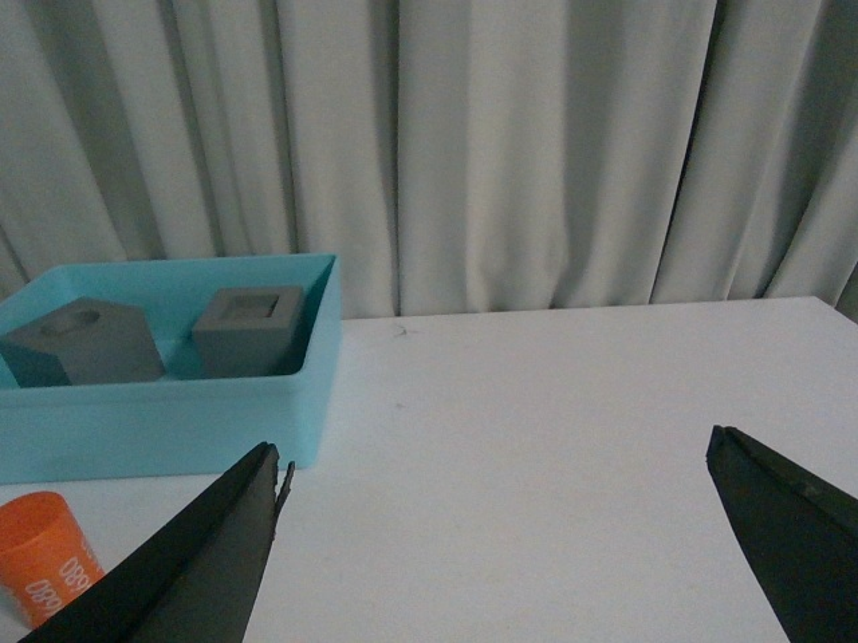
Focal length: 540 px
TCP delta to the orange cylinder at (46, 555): 23.5 cm to the left, then 20.3 cm down, then 12.6 cm forward
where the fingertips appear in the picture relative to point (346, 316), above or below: below
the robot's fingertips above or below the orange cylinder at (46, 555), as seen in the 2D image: above
